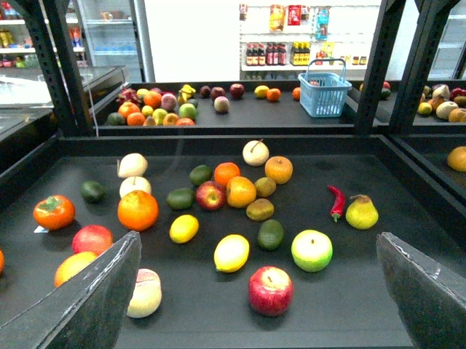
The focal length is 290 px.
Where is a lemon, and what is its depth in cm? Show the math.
Position in the image: (231, 250)
Edge pixels: (231, 234), (231, 272)
Size in the image = 272 − 234 = 38 px
Real size ≈ 7.7 cm
Distance from the camera = focal length × real size ÷ size in the image = 290 × 7.7 ÷ 38 = 58.8 cm
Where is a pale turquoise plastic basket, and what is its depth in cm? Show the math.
Position in the image: (322, 98)
Edge pixels: (300, 89), (351, 86)
Size in the image = √((351 − 300)² + (89 − 86)²) = 51 px
Real size ≈ 26.9 cm
Distance from the camera = focal length × real size ÷ size in the image = 290 × 26.9 ÷ 51 = 153.0 cm
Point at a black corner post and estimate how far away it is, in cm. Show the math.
Position in the image: (390, 12)
Edge pixels: (367, 63), (387, 68)
Size in the image = √((387 − 367)² + (68 − 63)²) = 21 px
Real size ≈ 6.9 cm
Distance from the camera = focal length × real size ÷ size in the image = 290 × 6.9 ÷ 21 = 95.3 cm
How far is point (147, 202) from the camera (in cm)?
70.1
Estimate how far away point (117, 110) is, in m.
1.584
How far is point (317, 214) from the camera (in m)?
0.764
